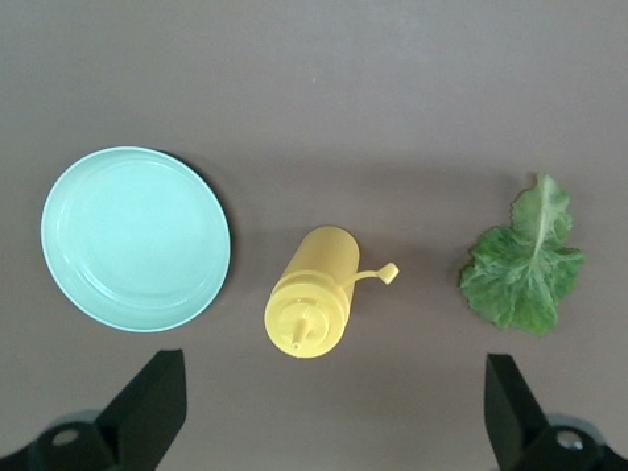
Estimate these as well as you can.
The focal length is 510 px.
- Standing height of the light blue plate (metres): 0.02
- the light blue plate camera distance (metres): 0.54
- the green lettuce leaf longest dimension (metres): 0.16
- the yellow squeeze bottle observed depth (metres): 0.36
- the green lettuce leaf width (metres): 0.11
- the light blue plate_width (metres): 0.20
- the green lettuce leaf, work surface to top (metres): 0.03
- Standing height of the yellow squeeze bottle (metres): 0.19
